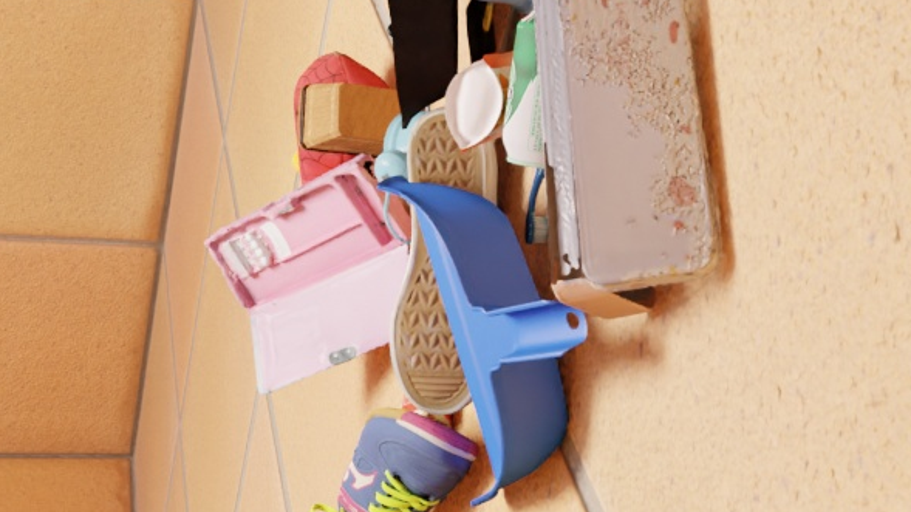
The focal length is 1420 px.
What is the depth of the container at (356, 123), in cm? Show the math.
Edges: (300, 115), (399, 115)
True size ≈ 9.2 cm
Size in the image = 399 − 300 = 99 px
Depth = focal length × true size / size in the image = 1420 × 9.2 / 99 = 132.0 cm
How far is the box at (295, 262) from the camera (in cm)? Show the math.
Edges: (243, 307), (404, 236)
True size ≈ 16.8 cm
Size in the image = √((404 − 243)² + (307 − 236)²) = 176 px
Depth = focal length × true size / size in the image = 1420 × 16.8 / 176 = 135.5 cm
